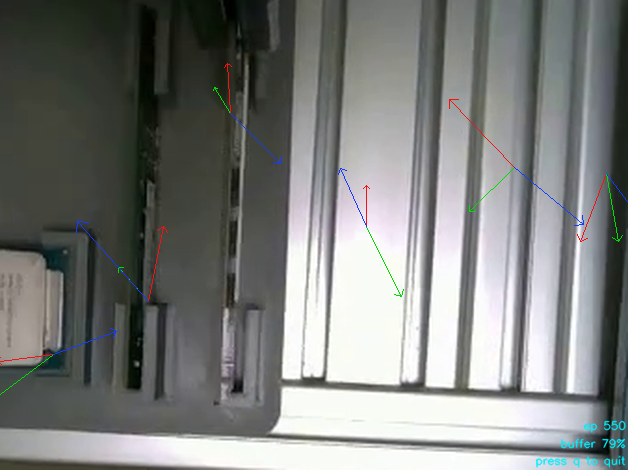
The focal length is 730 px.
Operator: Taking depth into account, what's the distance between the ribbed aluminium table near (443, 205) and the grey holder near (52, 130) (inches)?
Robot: 6.1
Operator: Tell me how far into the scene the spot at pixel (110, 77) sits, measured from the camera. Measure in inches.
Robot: 11.2
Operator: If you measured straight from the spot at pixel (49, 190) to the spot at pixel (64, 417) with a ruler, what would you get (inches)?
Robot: 3.4
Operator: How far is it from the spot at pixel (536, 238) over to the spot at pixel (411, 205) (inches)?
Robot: 2.0
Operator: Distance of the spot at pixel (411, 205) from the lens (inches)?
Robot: 11.7
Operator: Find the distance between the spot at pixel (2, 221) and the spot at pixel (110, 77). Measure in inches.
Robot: 2.7
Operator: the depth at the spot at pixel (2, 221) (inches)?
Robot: 10.9
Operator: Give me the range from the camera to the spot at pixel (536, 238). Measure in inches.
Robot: 11.7
